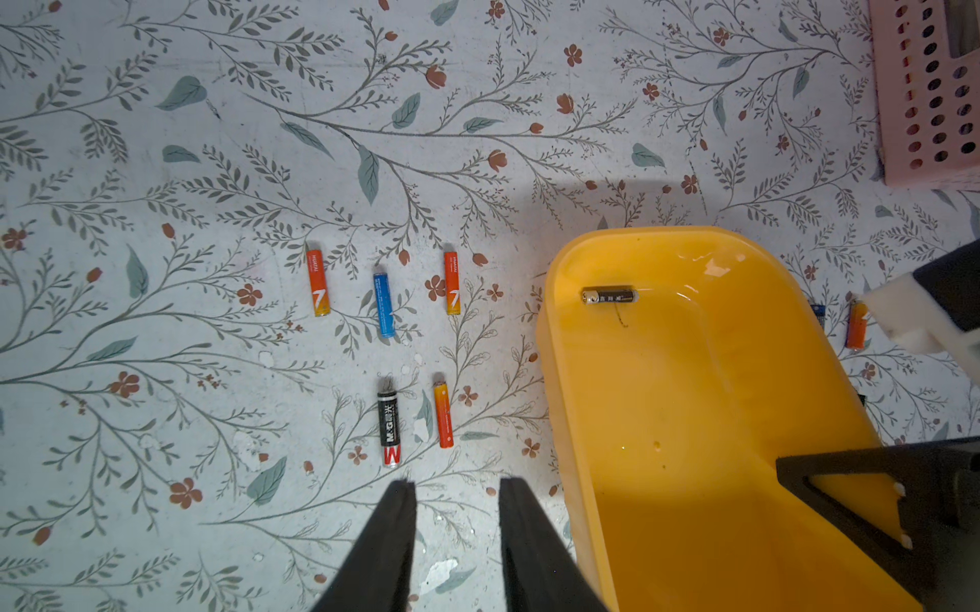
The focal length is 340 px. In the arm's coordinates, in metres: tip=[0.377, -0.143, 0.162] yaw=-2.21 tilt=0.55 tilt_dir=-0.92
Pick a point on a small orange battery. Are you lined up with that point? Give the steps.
Small orange battery: pixel (440, 389)
Where the gripper would land: (433, 391)
Error right in the image ≈ 0.004 m
Error up in the image ≈ 0.001 m
Image right, in the arm's axes = (cos(yaw), sin(yaw)) = (cos(-2.21), sin(-2.21)) = (-0.597, -0.803)
Image up, in the arm's axes = (-sin(yaw), cos(yaw)) = (0.803, -0.597)
Move = error right * image right + error up * image up = 0.004 * (-0.597, -0.803) + 0.001 * (0.803, -0.597) = (-0.002, -0.004) m
Goal = tip + move = (0.377, -0.143) + (-0.002, -0.004) = (0.375, -0.147) m
Distance to move = sqrt((-0.002)^2 + (-0.004)^2) = 0.004 m
Lined up (within 0.02 m)? 0.004 < 0.02, so yes
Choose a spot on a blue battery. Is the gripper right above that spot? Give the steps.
Blue battery: pixel (386, 320)
Where the gripper would land: (433, 391)
Error right in the image ≈ -0.033 m
Error up in the image ≈ 0.048 m
Image right, in the arm's axes = (cos(yaw), sin(yaw)) = (cos(-2.21), sin(-2.21)) = (-0.597, -0.803)
Image up, in the arm's axes = (-sin(yaw), cos(yaw)) = (0.803, -0.597)
Move = error right * image right + error up * image up = -0.033 * (-0.597, -0.803) + 0.048 * (0.803, -0.597) = (0.058, -0.002) m
Goal = tip + move = (0.377, -0.143) + (0.058, -0.002) = (0.435, -0.145) m
Distance to move = sqrt(0.058^2 + (-0.002)^2) = 0.058 m
Lined up (within 0.02 m)? 0.058 >= 0.02, so no
